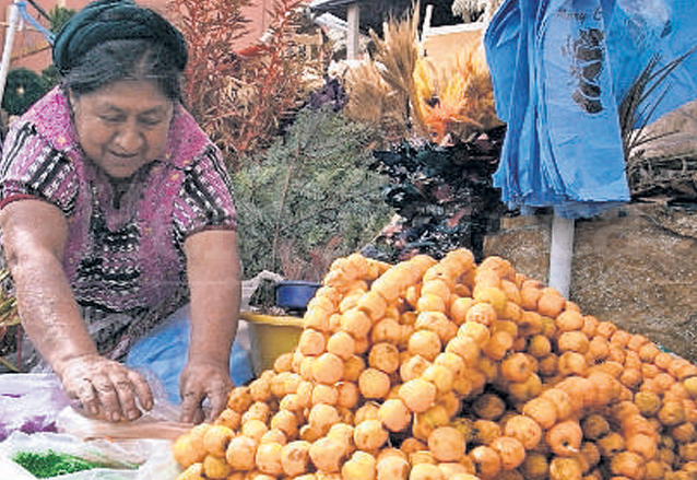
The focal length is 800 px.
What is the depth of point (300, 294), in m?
2.10
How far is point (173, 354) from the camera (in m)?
2.13
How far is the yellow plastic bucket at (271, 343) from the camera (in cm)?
203.5
